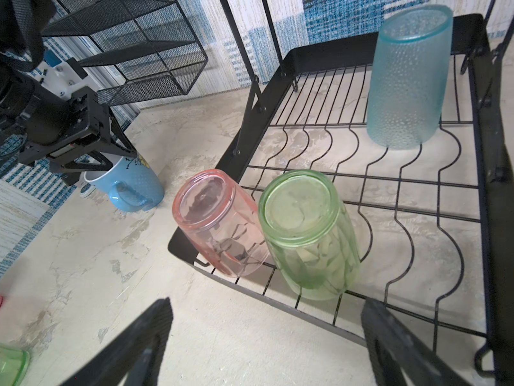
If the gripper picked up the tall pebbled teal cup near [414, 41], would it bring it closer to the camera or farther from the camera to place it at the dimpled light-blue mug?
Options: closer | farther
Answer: farther
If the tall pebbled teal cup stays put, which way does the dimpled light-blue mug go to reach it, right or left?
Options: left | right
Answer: right
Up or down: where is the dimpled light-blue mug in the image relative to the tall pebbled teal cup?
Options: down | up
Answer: down
